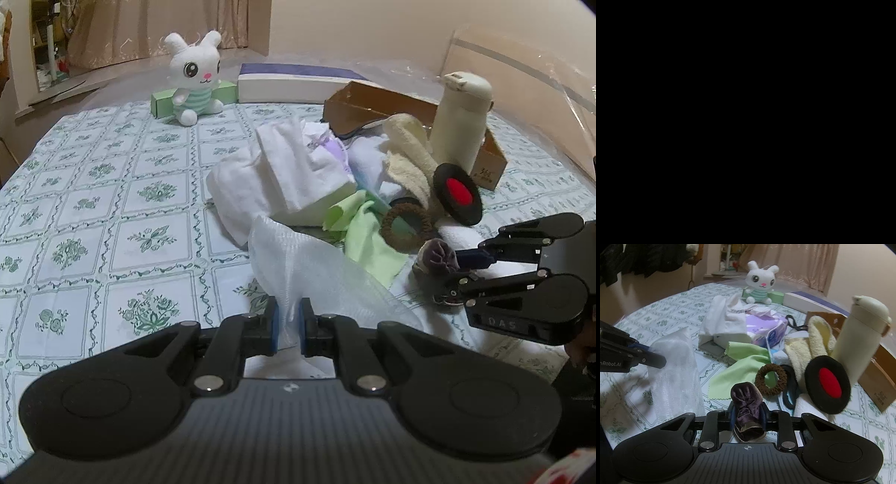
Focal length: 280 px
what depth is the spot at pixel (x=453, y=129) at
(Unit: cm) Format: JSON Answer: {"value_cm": 26.1}
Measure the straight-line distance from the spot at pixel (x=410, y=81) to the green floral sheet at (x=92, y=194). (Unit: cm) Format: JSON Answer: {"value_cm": 127.5}
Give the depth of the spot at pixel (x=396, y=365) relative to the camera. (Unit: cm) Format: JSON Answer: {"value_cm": 7.2}
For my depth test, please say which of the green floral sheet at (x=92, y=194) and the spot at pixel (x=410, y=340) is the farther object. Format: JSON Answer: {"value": "green floral sheet at (x=92, y=194)"}
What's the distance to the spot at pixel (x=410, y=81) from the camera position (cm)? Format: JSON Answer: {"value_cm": 103.8}
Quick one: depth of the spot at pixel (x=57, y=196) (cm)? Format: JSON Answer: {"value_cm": 28.6}
